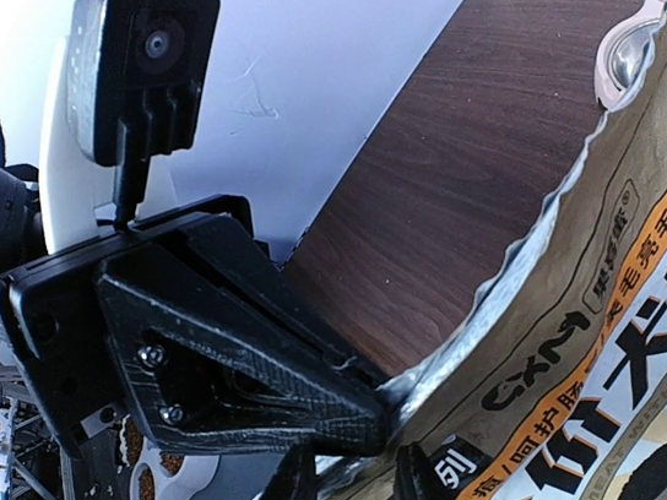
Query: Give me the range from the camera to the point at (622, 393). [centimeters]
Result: About 12.6 centimeters.
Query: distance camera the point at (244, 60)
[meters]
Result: About 0.558 meters.
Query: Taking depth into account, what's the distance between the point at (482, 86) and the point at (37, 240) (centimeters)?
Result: About 55.1 centimeters.
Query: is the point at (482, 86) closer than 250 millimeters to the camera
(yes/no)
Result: No.
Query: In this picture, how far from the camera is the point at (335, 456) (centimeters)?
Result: About 9.1 centimeters.
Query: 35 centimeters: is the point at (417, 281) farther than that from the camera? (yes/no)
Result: Yes.
